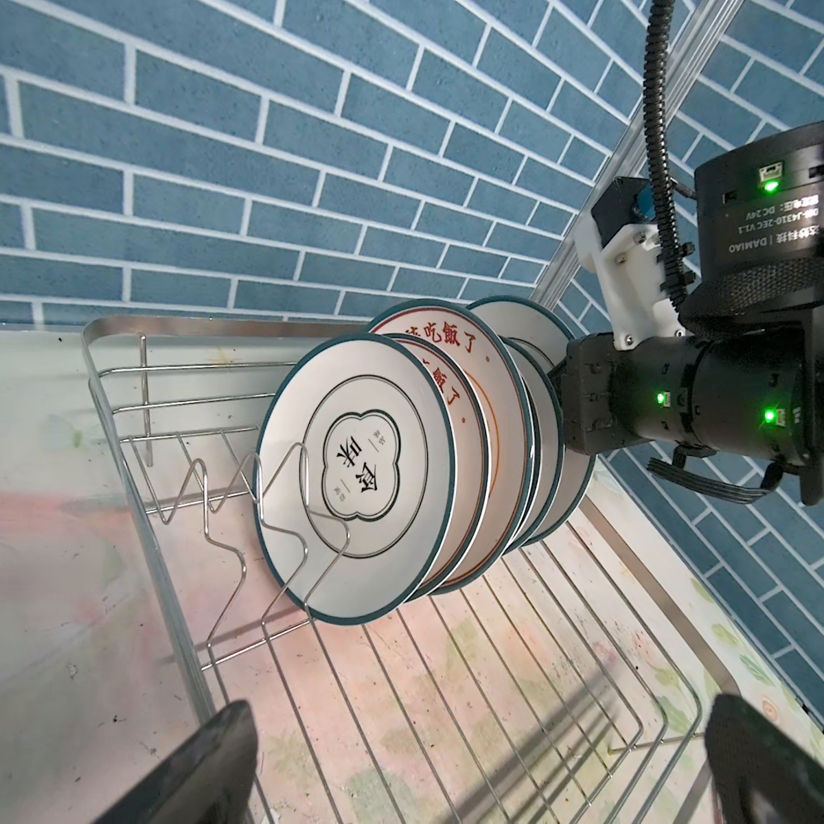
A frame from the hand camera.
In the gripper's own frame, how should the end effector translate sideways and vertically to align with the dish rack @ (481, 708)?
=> The sideways and vertical offset from the gripper's axis to the dish rack @ (481, 708) is 0.4 cm right and 23.8 cm down.
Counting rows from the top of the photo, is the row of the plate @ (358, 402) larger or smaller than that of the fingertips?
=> The row number is smaller for the plate @ (358, 402).
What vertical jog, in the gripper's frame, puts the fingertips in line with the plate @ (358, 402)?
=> In the gripper's own frame, the vertical correction needed to align with the plate @ (358, 402) is 3.0 cm down.
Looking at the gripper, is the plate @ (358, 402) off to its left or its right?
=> Relative to my fingers, the plate @ (358, 402) is on my left.
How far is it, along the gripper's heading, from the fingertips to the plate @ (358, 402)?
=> In the pointing direction, the distance still to close between the jaws and the plate @ (358, 402) is 24.6 cm.
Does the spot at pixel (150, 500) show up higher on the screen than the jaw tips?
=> Yes.
